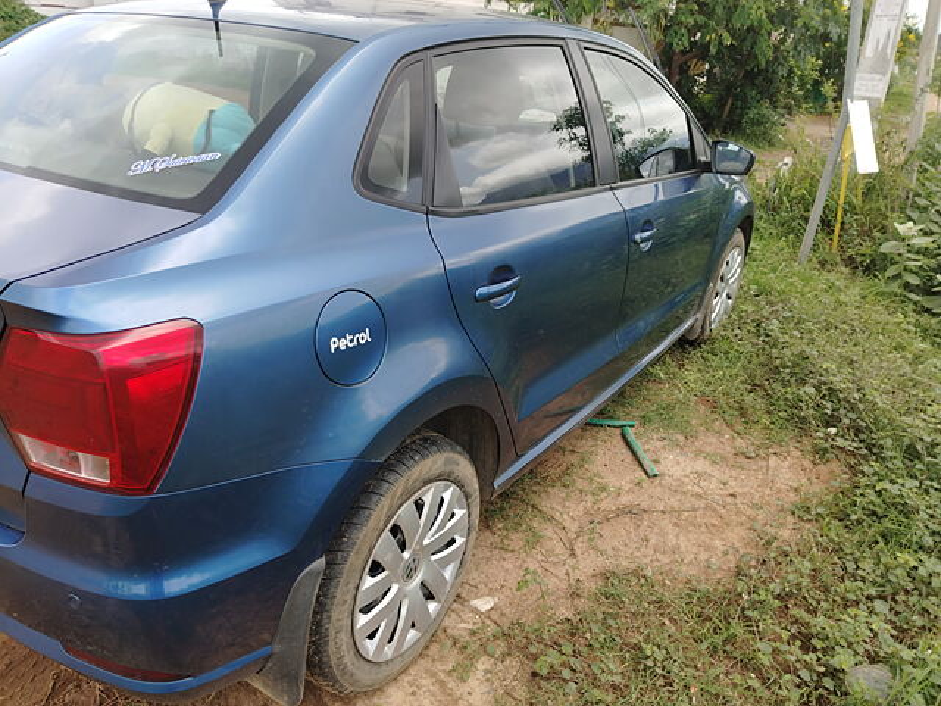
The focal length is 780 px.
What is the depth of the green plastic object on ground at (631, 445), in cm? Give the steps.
Edges: (592, 418), (658, 476)
True span ≈ 39.5 cm
Span in pixels = √((658 - 592)² + (476 - 418)²) = 88 px
Distance = focal length × true span / span in pixels = 780 × 39.5 / 88 = 350.1 cm
